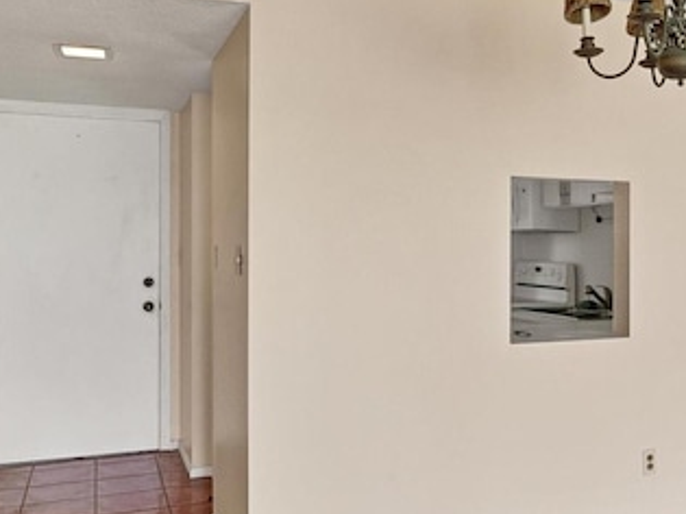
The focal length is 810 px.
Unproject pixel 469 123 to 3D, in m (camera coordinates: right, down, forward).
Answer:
(0.52, -0.55, 3.25)

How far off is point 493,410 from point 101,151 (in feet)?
10.3

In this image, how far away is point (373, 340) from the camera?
3.14 m

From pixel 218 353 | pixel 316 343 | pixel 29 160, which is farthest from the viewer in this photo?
pixel 29 160

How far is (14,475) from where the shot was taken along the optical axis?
4938 millimetres

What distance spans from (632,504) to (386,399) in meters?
1.30

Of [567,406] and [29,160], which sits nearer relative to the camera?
[567,406]

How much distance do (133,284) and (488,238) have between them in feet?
9.18

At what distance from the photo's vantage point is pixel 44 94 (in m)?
4.83

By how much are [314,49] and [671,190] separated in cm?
176

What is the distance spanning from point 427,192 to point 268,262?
2.25 ft

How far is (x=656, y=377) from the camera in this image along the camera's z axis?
140 inches

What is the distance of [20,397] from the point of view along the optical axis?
519 centimetres

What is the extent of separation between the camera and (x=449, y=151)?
323cm

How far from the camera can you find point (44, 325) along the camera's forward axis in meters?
5.22

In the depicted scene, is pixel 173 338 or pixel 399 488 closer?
pixel 399 488

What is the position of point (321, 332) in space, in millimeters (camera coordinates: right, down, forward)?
(-73, 281, 3081)

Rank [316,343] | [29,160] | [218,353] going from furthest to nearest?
[29,160] → [218,353] → [316,343]

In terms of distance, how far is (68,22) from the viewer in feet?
10.7

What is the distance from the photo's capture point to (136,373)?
5.32 m

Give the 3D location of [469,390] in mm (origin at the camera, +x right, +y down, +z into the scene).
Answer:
(519, 546, 3273)

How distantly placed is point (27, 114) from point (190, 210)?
118cm
